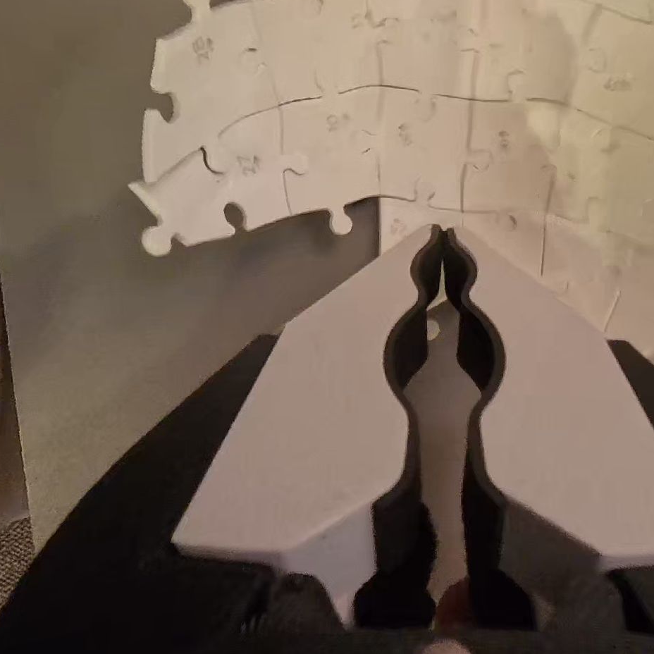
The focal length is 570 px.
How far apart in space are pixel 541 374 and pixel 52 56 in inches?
5.85

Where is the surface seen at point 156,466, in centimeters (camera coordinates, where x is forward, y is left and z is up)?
(8.1, 2.0, -1.7)

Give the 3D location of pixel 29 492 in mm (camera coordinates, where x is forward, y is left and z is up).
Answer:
(168, 72, -41)

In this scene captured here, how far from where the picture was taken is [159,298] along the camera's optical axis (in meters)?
0.162

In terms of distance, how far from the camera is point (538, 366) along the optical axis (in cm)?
8.6

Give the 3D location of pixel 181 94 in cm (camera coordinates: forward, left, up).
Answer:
(12.3, 2.8, 4.9)

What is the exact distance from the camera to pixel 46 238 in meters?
0.163

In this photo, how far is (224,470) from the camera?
78 millimetres

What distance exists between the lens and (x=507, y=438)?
76mm

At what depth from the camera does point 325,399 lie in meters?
0.087

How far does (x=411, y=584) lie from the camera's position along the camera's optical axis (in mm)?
160

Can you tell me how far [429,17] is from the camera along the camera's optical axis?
0.128 metres

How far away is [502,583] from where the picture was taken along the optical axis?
15.7 centimetres
